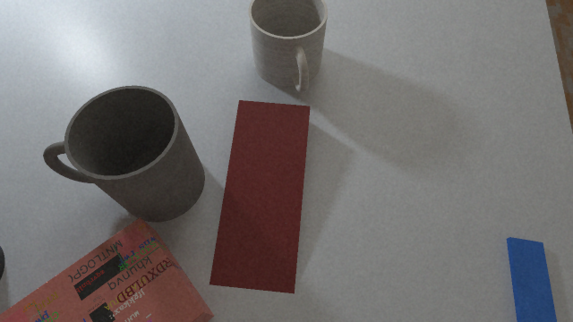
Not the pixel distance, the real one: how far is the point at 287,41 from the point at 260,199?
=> approximately 0.165 m
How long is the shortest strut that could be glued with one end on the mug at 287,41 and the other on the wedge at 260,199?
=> approximately 0.016 m
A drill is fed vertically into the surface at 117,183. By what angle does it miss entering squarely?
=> approximately 89°
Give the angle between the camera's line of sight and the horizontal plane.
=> approximately 62°
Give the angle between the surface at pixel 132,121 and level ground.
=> approximately 90°
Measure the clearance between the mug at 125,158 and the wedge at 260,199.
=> approximately 0.025 m
